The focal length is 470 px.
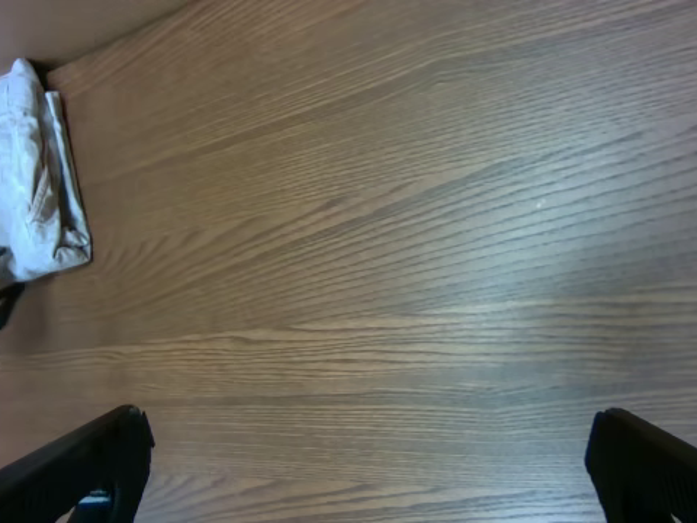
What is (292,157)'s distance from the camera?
0.488 m

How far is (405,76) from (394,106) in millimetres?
29

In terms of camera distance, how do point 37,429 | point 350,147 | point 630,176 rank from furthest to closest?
point 37,429 → point 350,147 → point 630,176

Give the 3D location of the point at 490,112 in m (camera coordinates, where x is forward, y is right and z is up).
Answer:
(0.400, 0.122, 0.128)

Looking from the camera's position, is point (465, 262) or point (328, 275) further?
point (328, 275)

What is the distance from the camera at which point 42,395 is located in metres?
0.681

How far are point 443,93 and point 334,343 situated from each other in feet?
0.849

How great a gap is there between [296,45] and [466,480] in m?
0.451

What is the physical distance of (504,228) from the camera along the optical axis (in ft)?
1.307

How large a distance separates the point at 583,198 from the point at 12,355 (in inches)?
30.88

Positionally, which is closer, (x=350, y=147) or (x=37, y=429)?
(x=350, y=147)

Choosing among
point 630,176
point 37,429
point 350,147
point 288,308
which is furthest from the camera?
point 37,429

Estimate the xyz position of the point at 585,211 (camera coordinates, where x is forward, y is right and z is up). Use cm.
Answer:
(37.0, 19.2, 4.0)

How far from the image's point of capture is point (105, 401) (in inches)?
24.56

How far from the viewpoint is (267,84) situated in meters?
0.498

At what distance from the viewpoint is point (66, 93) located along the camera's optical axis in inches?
25.10

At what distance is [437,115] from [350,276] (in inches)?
6.75

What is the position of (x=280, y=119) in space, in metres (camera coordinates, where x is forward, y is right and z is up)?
(0.493, -0.070, 0.147)

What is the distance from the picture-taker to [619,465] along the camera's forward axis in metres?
0.083

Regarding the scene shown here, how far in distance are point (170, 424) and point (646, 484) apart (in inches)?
23.13

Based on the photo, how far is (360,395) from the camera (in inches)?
18.22

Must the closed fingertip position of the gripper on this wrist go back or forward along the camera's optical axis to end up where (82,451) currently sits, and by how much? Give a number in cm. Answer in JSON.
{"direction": "back", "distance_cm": 1.9}

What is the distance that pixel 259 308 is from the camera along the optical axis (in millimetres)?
513

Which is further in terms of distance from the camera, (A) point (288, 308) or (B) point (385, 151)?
(A) point (288, 308)

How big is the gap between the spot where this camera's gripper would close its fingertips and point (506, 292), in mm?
332

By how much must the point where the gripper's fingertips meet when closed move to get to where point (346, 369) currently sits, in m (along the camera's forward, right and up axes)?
(0.374, -0.006, -0.073)

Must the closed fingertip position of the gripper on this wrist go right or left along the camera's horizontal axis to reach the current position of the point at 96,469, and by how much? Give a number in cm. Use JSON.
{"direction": "left", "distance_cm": 4.5}
